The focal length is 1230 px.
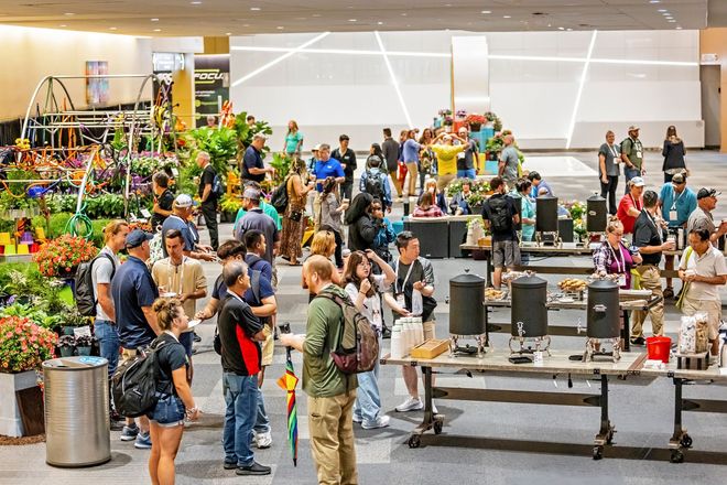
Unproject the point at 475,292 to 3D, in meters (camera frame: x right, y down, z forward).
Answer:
(0.82, 0.37, 9.02)

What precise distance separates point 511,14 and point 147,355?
14.7 m

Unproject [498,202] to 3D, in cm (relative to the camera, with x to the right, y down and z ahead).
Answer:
(152, -45, 1379)

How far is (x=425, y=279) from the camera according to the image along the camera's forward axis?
384 inches

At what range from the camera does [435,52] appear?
3984cm

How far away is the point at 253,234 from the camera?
930cm

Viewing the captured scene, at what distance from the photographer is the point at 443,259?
1781 cm

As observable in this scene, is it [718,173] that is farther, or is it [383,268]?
[718,173]

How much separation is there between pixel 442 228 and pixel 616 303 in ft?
29.6

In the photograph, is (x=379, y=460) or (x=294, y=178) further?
(x=294, y=178)

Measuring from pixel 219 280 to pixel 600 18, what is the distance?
1466 cm

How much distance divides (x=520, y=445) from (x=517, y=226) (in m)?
5.41

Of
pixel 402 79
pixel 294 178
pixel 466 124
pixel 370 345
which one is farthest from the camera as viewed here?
pixel 402 79

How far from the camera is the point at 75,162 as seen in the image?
18.2 meters

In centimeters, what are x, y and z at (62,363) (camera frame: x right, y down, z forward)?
(-216, 86, 880)

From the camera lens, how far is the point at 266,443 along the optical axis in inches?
348

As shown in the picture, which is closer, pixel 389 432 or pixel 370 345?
pixel 370 345

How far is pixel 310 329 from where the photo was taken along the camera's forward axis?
7.29 m

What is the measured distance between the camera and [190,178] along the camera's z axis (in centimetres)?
2070

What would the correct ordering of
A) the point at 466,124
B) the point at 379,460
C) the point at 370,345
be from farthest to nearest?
the point at 466,124 → the point at 379,460 → the point at 370,345

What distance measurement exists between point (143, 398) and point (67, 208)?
964 centimetres

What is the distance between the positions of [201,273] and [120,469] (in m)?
2.02

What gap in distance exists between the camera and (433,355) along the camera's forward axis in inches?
349
